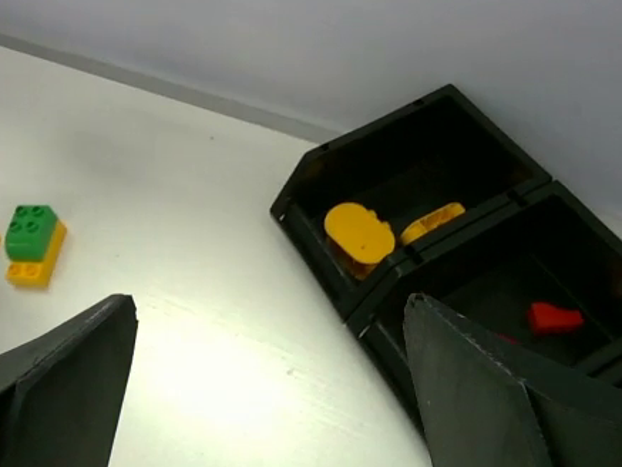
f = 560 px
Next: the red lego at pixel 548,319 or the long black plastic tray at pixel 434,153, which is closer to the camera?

The red lego.

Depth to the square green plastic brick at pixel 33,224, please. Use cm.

About 48.7 centimetres.

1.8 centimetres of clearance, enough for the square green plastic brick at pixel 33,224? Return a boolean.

False

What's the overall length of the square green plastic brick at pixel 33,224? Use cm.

About 5.1 centimetres.

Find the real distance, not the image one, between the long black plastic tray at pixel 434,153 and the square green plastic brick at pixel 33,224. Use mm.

About 365 millimetres.

